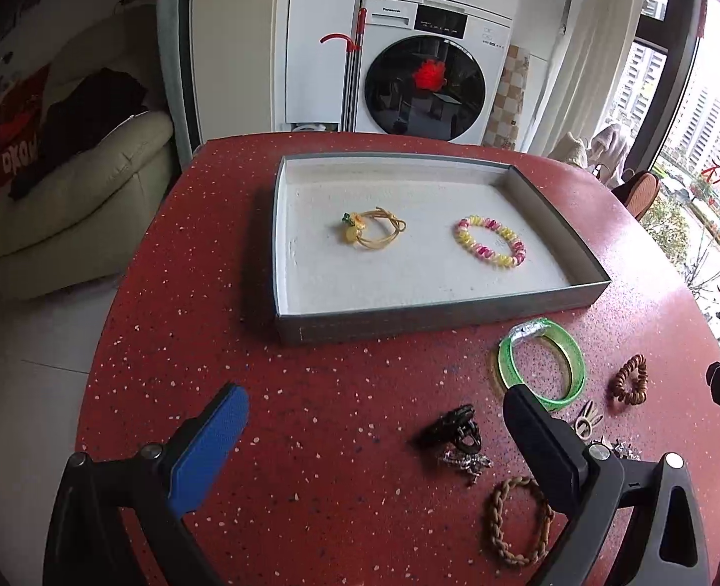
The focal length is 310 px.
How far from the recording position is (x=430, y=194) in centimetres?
33.0

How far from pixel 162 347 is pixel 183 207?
0.181 metres

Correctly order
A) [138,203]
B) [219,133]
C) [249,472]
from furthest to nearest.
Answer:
[219,133], [138,203], [249,472]

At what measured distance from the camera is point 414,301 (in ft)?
0.747

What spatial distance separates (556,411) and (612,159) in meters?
0.953

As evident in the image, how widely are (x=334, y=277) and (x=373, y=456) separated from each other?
0.444 ft

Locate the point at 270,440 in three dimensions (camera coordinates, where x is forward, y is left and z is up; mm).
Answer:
(159, 53, -85)

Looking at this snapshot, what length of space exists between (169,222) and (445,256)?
285 mm

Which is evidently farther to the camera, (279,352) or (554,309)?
(554,309)

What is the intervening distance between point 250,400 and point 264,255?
0.422 ft

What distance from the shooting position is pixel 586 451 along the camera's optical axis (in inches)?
2.34

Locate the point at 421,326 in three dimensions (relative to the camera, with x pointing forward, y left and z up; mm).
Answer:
(204, -42, -23)

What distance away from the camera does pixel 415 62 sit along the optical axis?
0.920 meters

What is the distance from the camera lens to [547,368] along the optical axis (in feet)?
0.654

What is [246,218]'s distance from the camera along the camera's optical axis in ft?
0.948

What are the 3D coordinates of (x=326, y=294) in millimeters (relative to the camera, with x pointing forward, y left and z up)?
(227, 25, -1)

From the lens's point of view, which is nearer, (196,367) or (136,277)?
(196,367)

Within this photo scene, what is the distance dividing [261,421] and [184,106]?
103.1 centimetres

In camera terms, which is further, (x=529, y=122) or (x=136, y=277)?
(x=529, y=122)

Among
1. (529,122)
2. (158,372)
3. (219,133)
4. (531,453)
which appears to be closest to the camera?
(531,453)

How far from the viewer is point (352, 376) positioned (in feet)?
0.624

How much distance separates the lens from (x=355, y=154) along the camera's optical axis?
1.026 ft

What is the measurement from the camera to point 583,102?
778 millimetres
